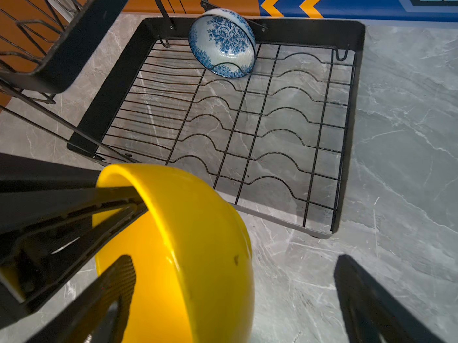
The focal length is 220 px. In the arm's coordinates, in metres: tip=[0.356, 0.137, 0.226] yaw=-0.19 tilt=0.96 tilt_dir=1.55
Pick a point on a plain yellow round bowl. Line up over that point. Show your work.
Plain yellow round bowl: at (187, 245)
Spot straight below the gripper: (235, 266)
Offset right in the image ≈ -0.011 m
Offset up in the image ≈ 0.006 m
Image right, in the arm's axes = (cos(yaw), sin(yaw)) = (cos(-0.19), sin(-0.19)) = (0.982, -0.189)
Image up, in the arm's axes = (-sin(yaw), cos(yaw)) = (0.189, 0.982)
Move = offset right * image right + offset up * image up = -0.011 * (0.982, -0.189) + 0.006 * (0.189, 0.982) = (-0.010, 0.008) m
Target = tip + move = (0.356, 0.137) + (-0.010, 0.008) = (0.346, 0.145) m
Length of the move = sqrt((-0.010)^2 + 0.008^2) = 0.013 m
Lined up to begin with (within 0.02 m)? 0.013 < 0.02, so yes
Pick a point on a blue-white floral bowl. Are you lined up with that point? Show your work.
Blue-white floral bowl: at (220, 33)
Spot straight below the gripper: (235, 266)
Offset right in the image ≈ -0.064 m
Offset up in the image ≈ 0.336 m
Image right, in the arm's axes = (cos(yaw), sin(yaw)) = (cos(-0.19), sin(-0.19)) = (0.982, -0.189)
Image up, in the arm's axes = (-sin(yaw), cos(yaw)) = (0.189, 0.982)
Move = offset right * image right + offset up * image up = -0.064 * (0.982, -0.189) + 0.336 * (0.189, 0.982) = (0.001, 0.342) m
Target = tip + move = (0.356, 0.137) + (0.001, 0.342) = (0.357, 0.479) m
Length of the move = sqrt(0.001^2 + 0.342^2) = 0.342 m
Lined up (within 0.02 m)? 0.342 >= 0.02, so no
